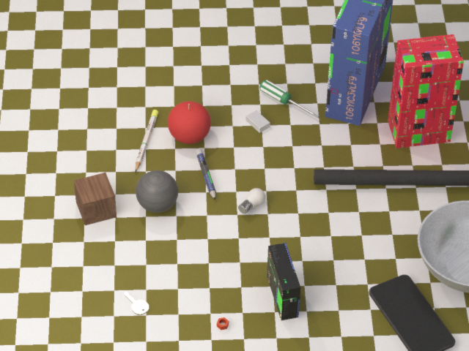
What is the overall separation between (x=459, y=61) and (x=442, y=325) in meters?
0.417

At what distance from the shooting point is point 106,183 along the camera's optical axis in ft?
8.066

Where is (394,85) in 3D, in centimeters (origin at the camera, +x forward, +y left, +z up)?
(254.3, -25.7, 14.4)

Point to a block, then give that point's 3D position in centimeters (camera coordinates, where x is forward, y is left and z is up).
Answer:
(258, 121), at (260.5, -3.9, 8.8)

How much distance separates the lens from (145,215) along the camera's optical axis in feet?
8.151

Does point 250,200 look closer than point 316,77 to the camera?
Yes

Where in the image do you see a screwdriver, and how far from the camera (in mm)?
[280, 94], 2636 mm

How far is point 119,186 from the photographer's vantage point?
2524mm

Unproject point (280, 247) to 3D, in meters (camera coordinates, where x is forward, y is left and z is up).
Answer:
(2.348, -0.068, -0.107)

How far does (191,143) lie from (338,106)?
25.0 centimetres

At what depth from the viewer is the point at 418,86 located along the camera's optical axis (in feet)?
8.142

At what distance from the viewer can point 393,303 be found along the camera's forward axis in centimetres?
236.5

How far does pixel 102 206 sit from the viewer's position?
245.1 cm

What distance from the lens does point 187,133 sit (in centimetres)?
254.4

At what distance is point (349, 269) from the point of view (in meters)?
2.418

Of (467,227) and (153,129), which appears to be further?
(153,129)

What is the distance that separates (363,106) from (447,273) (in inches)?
13.52

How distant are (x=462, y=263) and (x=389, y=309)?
0.149 metres
